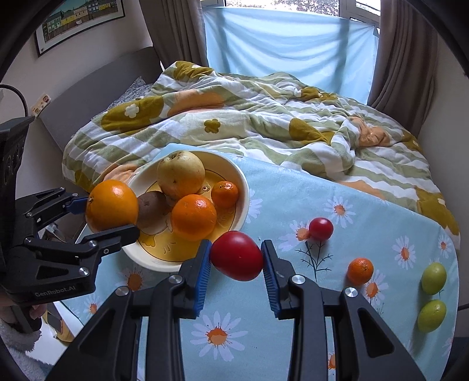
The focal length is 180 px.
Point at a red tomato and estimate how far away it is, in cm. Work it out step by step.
Pixel: (235, 254)
Edge pixels: (221, 272), (253, 240)
Apparent size = sqrt((253 - 221)^2 + (272 - 240)^2) = 45 px
True size: about 2.8 cm
Distance = focal length * true size / apparent size = 180 * 2.8 / 45 = 11.2 cm
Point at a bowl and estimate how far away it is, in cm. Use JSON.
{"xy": [161, 251], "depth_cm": 22.2}
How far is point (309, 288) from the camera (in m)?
0.069
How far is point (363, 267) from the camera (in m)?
0.162
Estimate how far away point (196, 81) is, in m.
0.779
